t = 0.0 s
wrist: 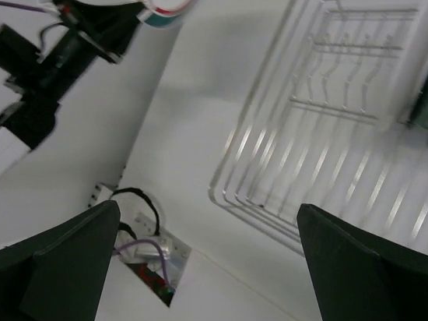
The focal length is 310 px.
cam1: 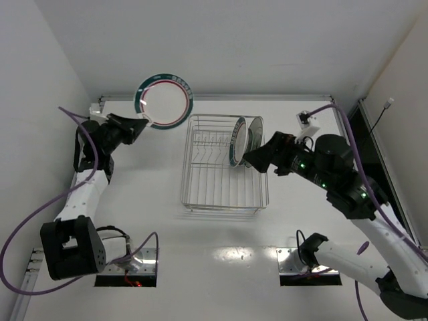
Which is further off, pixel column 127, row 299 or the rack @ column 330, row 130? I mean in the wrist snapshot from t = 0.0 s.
pixel column 127, row 299
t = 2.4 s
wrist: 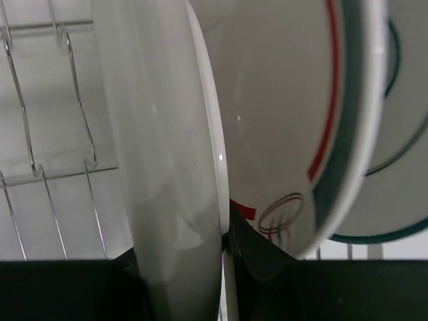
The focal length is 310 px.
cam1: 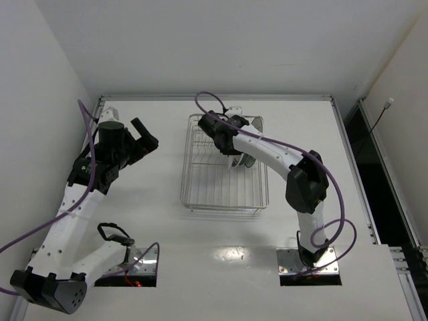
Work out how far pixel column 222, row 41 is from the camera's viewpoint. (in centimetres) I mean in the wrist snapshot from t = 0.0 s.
approx. 71.9 cm
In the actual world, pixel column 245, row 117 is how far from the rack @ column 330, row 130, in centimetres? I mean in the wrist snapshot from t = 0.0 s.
approx. 17.7 cm
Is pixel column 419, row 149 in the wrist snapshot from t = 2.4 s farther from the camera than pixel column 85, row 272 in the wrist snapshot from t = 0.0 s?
yes
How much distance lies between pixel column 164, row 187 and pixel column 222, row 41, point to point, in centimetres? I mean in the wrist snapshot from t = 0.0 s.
approx. 36.6 cm
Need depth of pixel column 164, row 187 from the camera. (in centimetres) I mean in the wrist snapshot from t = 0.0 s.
approx. 71.4 cm
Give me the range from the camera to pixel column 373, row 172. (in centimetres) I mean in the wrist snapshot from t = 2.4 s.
approx. 15.6 cm
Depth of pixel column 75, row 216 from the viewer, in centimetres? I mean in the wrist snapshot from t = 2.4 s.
approx. 26.7 cm
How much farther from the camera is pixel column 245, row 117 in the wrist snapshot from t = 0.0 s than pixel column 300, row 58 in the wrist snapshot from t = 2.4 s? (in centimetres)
48.7 cm
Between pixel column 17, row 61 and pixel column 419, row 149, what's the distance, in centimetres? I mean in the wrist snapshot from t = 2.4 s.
approx. 27.6 cm
